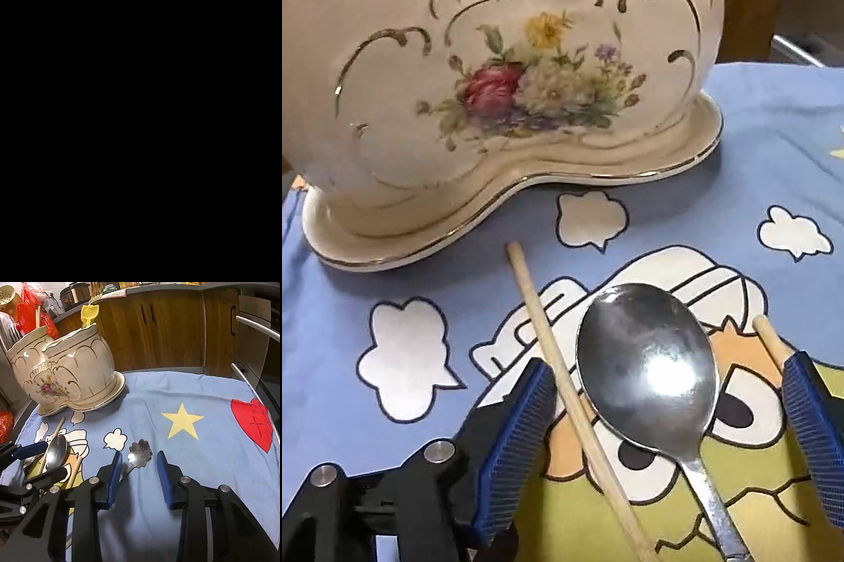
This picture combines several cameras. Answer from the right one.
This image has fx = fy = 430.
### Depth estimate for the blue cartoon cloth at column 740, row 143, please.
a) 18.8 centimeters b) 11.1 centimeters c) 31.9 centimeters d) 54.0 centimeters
a

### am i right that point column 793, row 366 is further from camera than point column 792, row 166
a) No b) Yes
a

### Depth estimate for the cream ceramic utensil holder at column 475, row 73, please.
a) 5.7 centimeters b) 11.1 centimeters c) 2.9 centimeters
b

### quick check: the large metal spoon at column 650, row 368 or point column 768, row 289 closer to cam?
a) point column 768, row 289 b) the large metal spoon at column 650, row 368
b

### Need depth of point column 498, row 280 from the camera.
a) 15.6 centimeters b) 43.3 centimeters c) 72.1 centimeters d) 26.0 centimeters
a

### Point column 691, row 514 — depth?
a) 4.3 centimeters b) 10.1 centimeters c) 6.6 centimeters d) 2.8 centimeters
b

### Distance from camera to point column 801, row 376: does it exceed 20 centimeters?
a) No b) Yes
a

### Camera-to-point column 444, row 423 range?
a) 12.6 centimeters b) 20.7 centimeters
a

